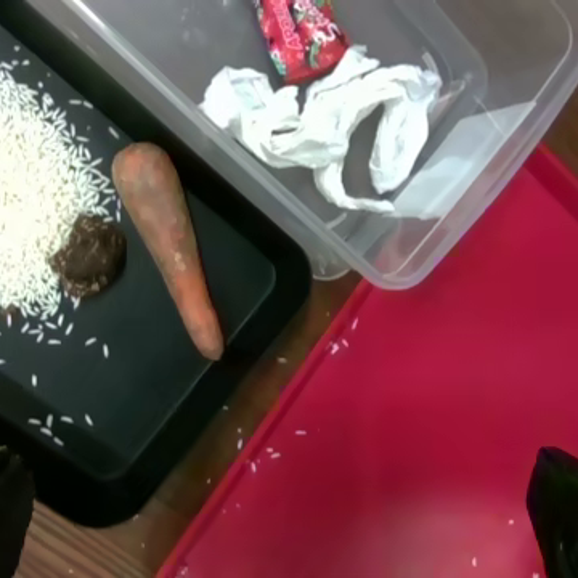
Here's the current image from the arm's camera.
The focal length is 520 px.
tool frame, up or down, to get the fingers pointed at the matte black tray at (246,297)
down
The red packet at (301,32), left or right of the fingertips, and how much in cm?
right: 1.3cm
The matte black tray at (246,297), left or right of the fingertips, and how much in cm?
left: 2.0cm
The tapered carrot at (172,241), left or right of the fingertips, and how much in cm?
left: 5.7cm
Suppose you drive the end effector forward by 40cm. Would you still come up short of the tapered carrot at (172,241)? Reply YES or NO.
NO
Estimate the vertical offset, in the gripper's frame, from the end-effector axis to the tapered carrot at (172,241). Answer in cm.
down: 2.7cm
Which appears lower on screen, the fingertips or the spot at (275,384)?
the fingertips
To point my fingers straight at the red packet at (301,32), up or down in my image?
up
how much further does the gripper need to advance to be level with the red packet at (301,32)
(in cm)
~27.2cm
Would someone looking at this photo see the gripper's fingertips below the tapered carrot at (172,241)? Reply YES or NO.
YES
